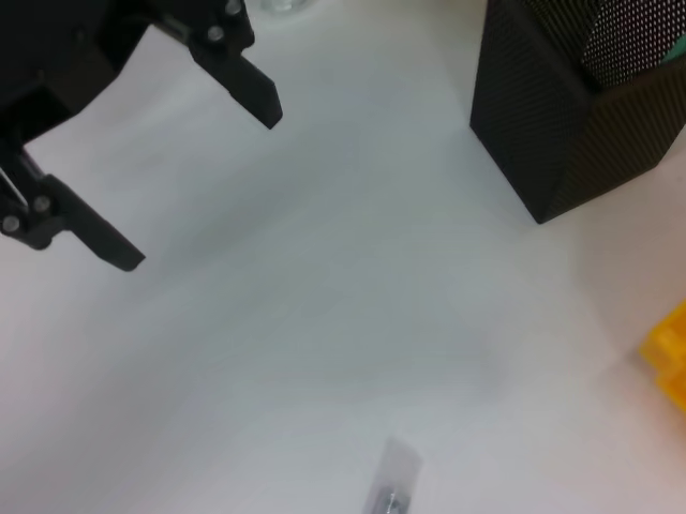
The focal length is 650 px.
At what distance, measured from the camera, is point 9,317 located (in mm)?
343

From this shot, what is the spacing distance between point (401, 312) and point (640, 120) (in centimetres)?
13.7

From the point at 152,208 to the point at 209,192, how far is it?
0.106 feet

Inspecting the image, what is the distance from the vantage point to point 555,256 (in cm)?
32.6

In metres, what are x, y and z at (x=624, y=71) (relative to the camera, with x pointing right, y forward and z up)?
(0.135, 0.323, 0.093)

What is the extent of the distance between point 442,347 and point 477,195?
0.278ft

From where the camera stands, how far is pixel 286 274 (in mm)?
337

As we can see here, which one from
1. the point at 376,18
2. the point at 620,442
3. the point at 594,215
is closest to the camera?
the point at 620,442

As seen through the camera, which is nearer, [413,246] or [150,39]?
[413,246]

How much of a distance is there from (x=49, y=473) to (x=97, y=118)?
0.200m

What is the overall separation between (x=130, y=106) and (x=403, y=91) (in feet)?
0.529

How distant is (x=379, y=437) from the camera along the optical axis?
302mm

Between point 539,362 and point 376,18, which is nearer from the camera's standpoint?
point 539,362

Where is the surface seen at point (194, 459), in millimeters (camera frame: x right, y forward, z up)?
(-73, 306, -94)

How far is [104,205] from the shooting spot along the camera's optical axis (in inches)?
14.29

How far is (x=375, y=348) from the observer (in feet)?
1.042

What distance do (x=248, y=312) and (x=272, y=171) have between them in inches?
3.22

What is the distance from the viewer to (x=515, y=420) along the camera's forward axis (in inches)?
11.76

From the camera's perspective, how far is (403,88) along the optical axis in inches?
14.69

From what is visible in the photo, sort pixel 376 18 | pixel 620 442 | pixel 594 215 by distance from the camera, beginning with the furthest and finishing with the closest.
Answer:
pixel 376 18 → pixel 594 215 → pixel 620 442

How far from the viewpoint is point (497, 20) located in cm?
26.8

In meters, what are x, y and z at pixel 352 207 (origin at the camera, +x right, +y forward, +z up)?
(0.001, 0.348, 0.028)
